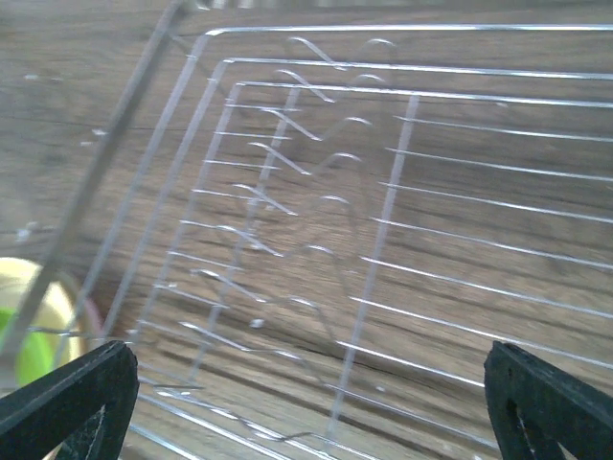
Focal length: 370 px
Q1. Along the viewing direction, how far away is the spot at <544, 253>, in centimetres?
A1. approx. 26.4 cm

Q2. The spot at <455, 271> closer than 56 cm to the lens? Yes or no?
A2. yes

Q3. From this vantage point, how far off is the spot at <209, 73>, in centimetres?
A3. approx. 41.9 cm

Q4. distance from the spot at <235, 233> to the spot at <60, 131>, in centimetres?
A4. approx. 29.0 cm

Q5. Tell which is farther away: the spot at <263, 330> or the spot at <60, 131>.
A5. the spot at <60, 131>

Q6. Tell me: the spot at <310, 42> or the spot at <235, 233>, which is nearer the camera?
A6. the spot at <235, 233>

